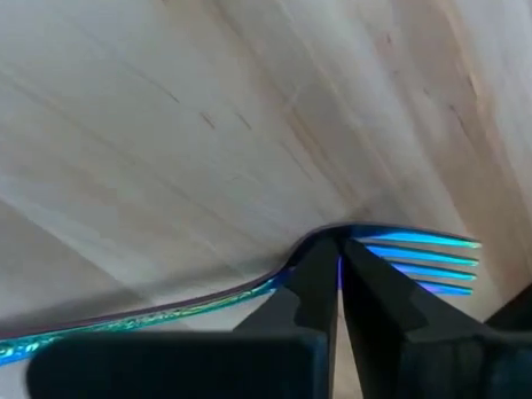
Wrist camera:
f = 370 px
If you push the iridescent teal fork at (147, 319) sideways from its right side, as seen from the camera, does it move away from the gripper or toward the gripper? away from the gripper
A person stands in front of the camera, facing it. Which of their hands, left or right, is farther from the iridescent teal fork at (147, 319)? left
